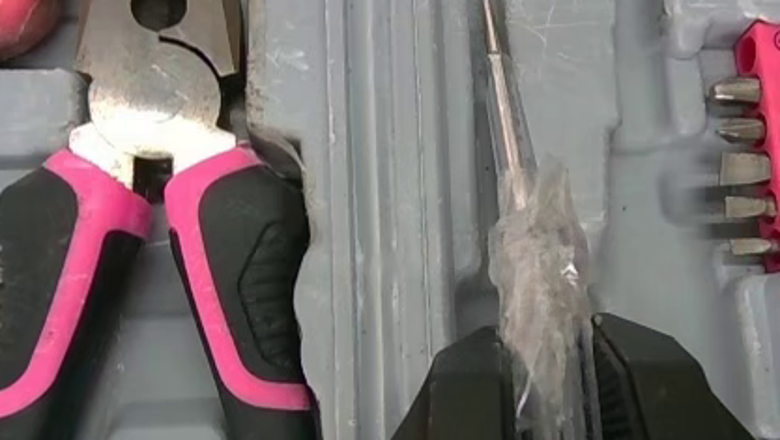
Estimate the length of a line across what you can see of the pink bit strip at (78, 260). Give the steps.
True size ≈ 3.6 cm
Edges: (43, 394), (102, 172)
Apparent size = √((102 - 43)² + (394 - 172)²) = 230 px
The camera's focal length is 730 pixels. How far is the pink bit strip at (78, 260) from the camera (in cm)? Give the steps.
Distance = focal length · true size / apparent size = 730 · 3.6 / 230 = 11.4 cm
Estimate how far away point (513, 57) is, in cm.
13.1
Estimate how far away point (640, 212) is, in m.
0.136
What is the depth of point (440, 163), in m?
0.125
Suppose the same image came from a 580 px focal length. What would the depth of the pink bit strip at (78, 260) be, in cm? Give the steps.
Distance = focal length · true size / apparent size = 580 · 3.6 / 230 = 9.1 cm
